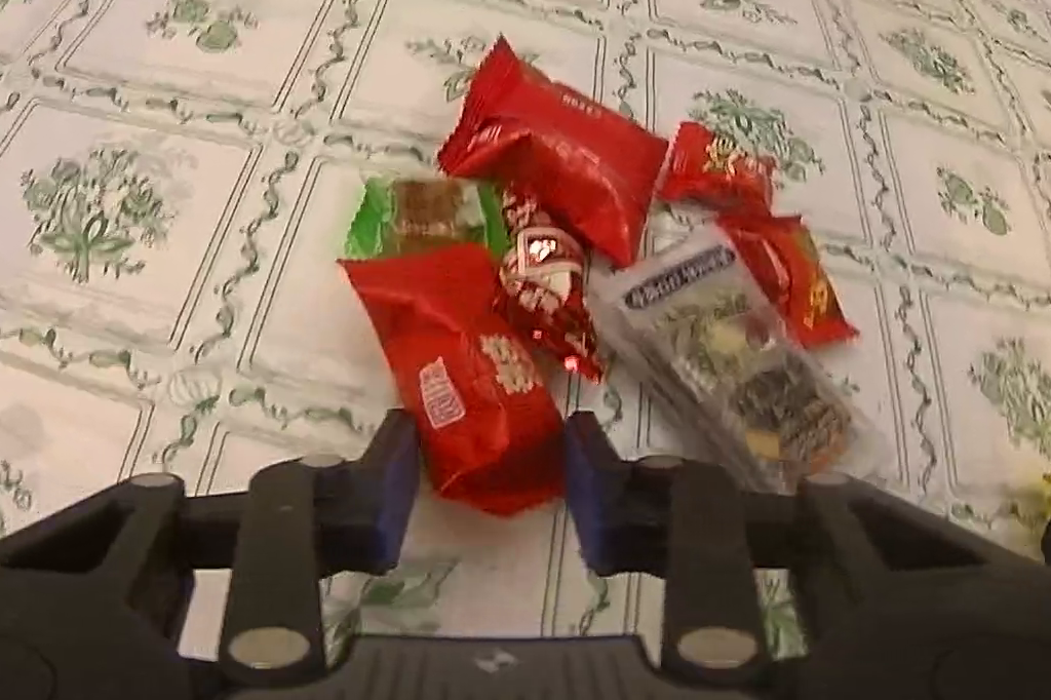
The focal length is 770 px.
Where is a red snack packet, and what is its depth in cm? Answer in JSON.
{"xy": [529, 132], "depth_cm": 20.8}
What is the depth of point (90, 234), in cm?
19.5
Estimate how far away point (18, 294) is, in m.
0.179
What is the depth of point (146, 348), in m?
0.179
